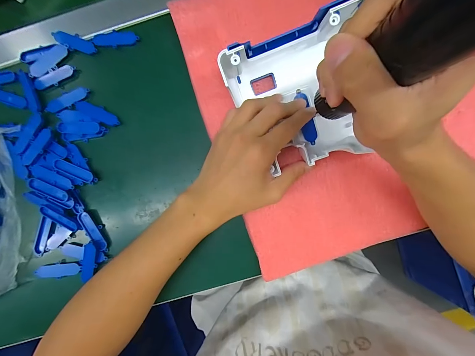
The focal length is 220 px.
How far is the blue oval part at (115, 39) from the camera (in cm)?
27.0
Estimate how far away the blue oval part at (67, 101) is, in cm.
27.4
